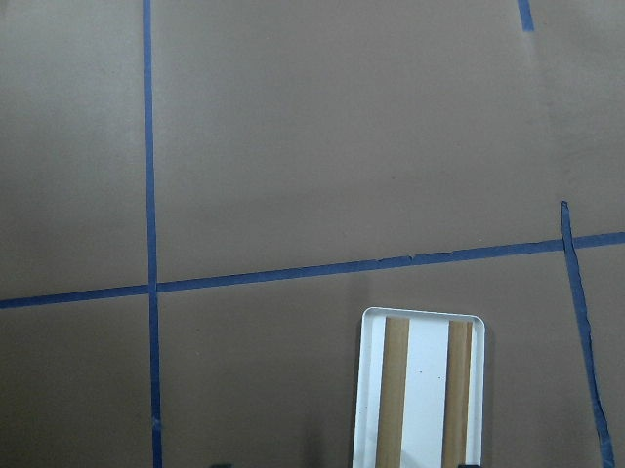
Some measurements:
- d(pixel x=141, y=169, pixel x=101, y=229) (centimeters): 8.0
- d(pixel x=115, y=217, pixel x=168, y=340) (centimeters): 14.9
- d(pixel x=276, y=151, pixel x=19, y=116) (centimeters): 33.5
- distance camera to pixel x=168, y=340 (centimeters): 46.3
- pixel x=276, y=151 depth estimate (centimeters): 46.9
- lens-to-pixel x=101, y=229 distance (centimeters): 50.0
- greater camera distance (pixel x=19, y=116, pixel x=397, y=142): pixel x=19, y=116
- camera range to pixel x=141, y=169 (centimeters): 50.1
